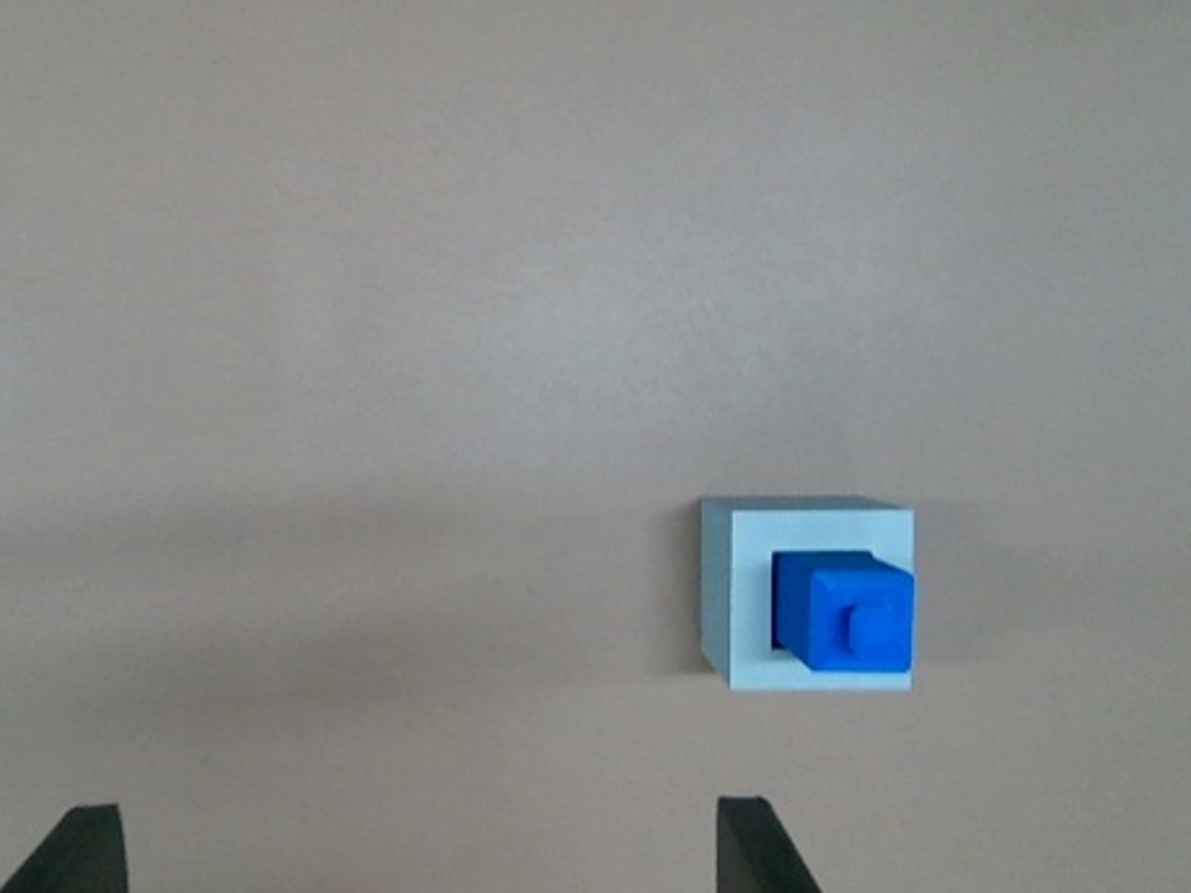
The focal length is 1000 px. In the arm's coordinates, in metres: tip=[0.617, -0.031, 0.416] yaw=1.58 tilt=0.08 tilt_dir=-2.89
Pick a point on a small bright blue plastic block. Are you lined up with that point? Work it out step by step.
Small bright blue plastic block: at (840, 599)
Going straight down, the gripper lands at: (496, 510)
Offset right in the picture ≈ 0.157 m
Offset up in the picture ≈ -0.028 m
Picture right, in the arm's axes = (cos(yaw), sin(yaw)) = (cos(1.58), sin(1.58)) = (-0.009, 1.000)
Picture up, in the arm's axes = (-sin(yaw), cos(yaw)) = (-1.000, -0.009)
Move = offset right × picture right + offset up × picture up = 0.157 × (-0.009, 1.000) + (-0.028) × (-1.000, -0.009) = (0.027, 0.157) m
Target = tip + move = (0.617, -0.031) + (0.027, 0.157) = (0.644, 0.126) m
Distance to move = √(0.027² + 0.157²) = 0.159 m
Lined up (within 0.02 m)? 0.159 ≥ 0.02, so no
